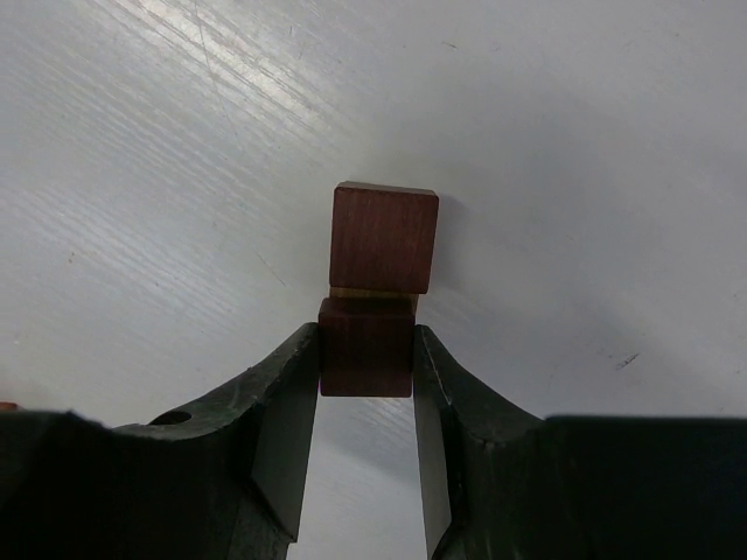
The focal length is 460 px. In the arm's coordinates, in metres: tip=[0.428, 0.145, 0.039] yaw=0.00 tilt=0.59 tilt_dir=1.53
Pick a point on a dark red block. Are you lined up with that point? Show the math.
Dark red block: at (367, 333)
Going straight down, the gripper lands at: (365, 335)
Gap right in the image ≈ 0.000 m
Gap up in the image ≈ 0.005 m
Image right, in the arm's axes = (cos(yaw), sin(yaw)) = (cos(0.00), sin(0.00)) = (1.000, 0.000)
Image up, in the arm's axes = (-sin(yaw), cos(yaw)) = (0.000, 1.000)
Move = gap right × image right + gap up × image up = 0.000 × (1.000, 0.000) + 0.005 × (0.000, 1.000) = (0.000, 0.005) m
Goal = tip + move = (0.428, 0.145) + (0.000, 0.005) = (0.428, 0.150) m
Length of the move = √(0.000² + 0.005²) = 0.005 m
Lined up (within 0.02 m)? 0.005 < 0.02, so yes
